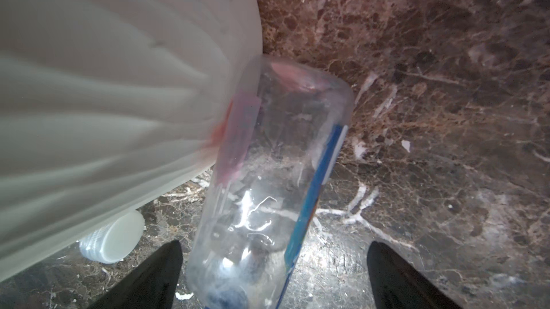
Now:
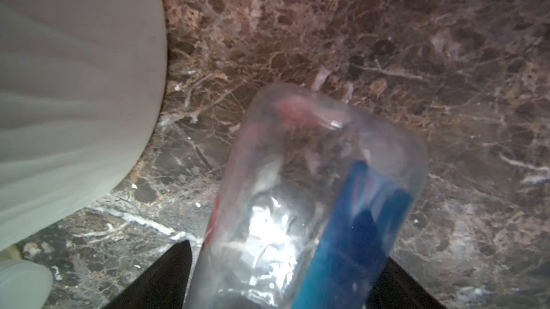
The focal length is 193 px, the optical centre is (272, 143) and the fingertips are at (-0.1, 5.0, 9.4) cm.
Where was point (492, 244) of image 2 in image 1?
[526, 234]
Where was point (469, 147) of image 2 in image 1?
[502, 144]
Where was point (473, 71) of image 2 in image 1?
[506, 78]
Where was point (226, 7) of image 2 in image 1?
[297, 26]
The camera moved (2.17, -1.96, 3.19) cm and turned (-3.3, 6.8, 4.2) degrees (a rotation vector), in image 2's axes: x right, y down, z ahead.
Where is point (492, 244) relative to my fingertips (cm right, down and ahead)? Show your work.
In image 1: (526, 234)
Lens distortion: small
With the camera's turn undone = (526, 234) rotated by (3.3, -6.8, -4.2) degrees = (472, 195)
Parallax in y = 195 - 244 = -49 px
Pixels from centre = 195 - 143 = 52 px
Depth = (focal length × move down - pixels from centre × move ahead) / parallax = (193 × (-1.96) - 52 × 3.19) / (-49) = (-378.28 - 165.88) / (-49) = -544.16 / (-49) = 11.1 cm
Right of the camera ≈ 12.8 cm
Down from the camera ≈ 5.4 cm
From the fingertips = (right, down, depth) - fingertips = (12.8, 5.4, 11.1) - (-0.1, 5.0, 9.4) = (12.9, 0.4, 1.7) cm
If I closed now, would that point be between the fingertips? no
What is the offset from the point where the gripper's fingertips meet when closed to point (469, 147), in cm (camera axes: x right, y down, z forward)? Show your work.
In image 1: (502, 144)
Lens distortion: small
With the camera's turn undone = (502, 144) rotated by (3.3, -6.8, -4.2) degrees = (453, 119)
Parallax in y = 119 - 147 = -28 px
Pixels from centre = 119 - 143 = -24 px
Depth = (focal length × move down - pixels from centre × move ahead) / parallax = (193 × (-1.96) - (-24) × 3.19) / (-28) = (-378.28 - (-76.56)) / (-28) = -301.72 / (-28) = 10.8 cm
Right of the camera = (x - centre x) × depth / focal length = (469 - 272) × 10.8 / 193 = 11.0 cm
Down from the camera = (y - centre y) × depth / focal length = (147 - 143) × 10.8 / 193 = 0.2 cm
From the fingertips = (right, down, depth) - fingertips = (11.0, 0.2, 10.8) - (-0.1, 5.0, 9.4) = (11.1, -4.8, 1.4) cm
If I closed now, would that point be between the fingertips? no
